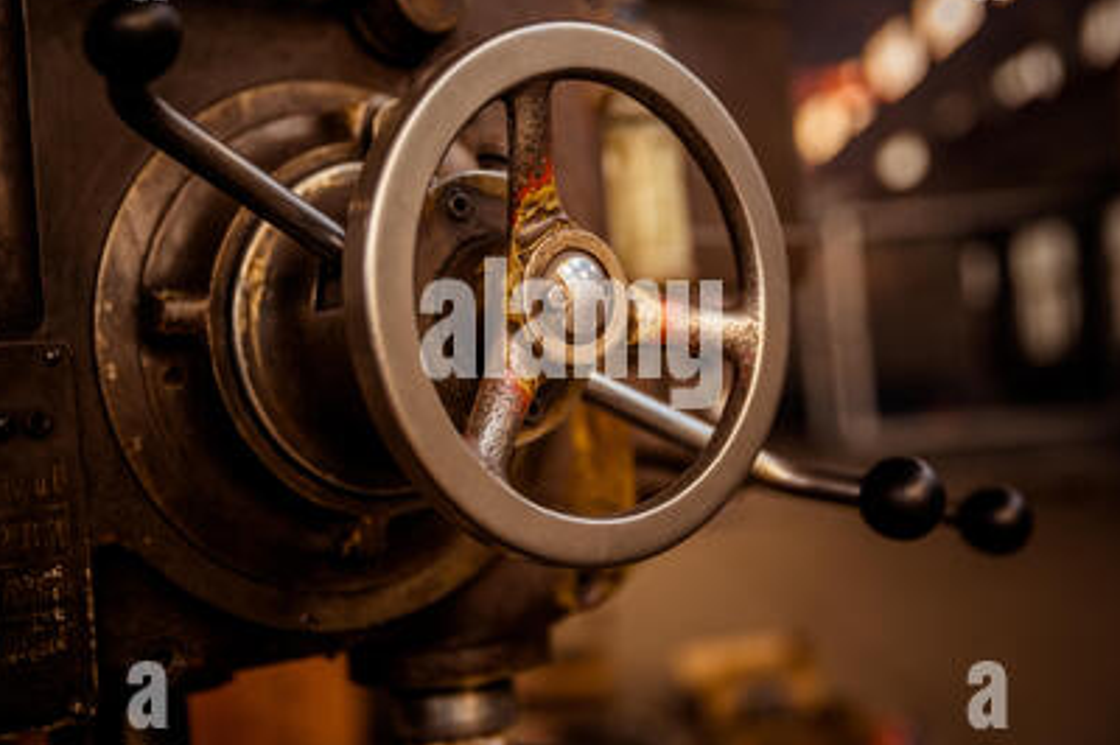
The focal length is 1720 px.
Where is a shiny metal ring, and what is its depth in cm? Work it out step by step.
Pixel: (396, 292)
Endpoints: (525, 29), (586, 561)
Size in the image = √((586 - 525)² + (561 - 29)²) = 535 px
Real size ≈ 19.0 cm
Distance = focal length · real size / size in the image = 1720 · 19.0 / 535 = 61.1 cm
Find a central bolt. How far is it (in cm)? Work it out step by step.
Pixel: (581, 295)
Endpoints: (572, 253), (589, 340)
Size in the image = √((589 - 572)² + (340 - 253)²) = 89 px
Real size ≈ 3.3 cm
Distance = focal length · real size / size in the image = 1720 · 3.3 / 89 = 63.8 cm
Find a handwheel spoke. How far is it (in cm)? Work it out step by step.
Pixel: (533, 166)
Endpoints: (530, 247), (533, 82)
Size in the image = √((533 - 530)² + (247 - 82)²) = 165 px
Real size ≈ 6.3 cm
Distance = focal length · real size / size in the image = 1720 · 6.3 / 165 = 65.7 cm
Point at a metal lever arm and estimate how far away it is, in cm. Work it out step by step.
Pixel: (877, 491)
Endpoints: (586, 390), (1029, 536)
Size in the image = √((1029 - 586)² + (536 - 390)²) = 466 px
Real size ≈ 19.8 cm
Distance = focal length · real size / size in the image = 1720 · 19.8 / 466 = 73.1 cm
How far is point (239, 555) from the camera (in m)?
0.713
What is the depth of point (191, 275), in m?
0.710
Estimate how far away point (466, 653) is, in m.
0.793
